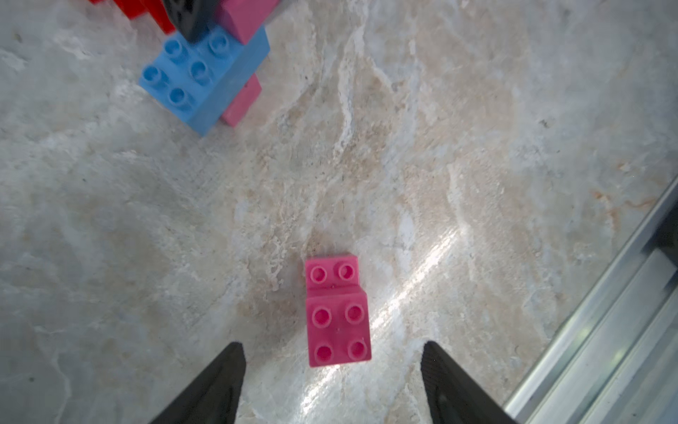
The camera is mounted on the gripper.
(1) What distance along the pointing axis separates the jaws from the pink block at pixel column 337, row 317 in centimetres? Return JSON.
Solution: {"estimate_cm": 2.1}
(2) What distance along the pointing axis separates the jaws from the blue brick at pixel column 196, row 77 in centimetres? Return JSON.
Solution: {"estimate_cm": 7.1}
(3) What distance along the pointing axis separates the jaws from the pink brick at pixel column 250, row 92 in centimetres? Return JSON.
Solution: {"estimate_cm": 10.6}
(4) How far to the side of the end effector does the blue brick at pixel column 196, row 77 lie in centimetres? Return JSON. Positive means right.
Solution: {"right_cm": -6.8}
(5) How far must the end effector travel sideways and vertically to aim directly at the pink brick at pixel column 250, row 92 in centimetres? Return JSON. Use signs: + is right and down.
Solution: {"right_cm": -5.3, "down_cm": -8.6}
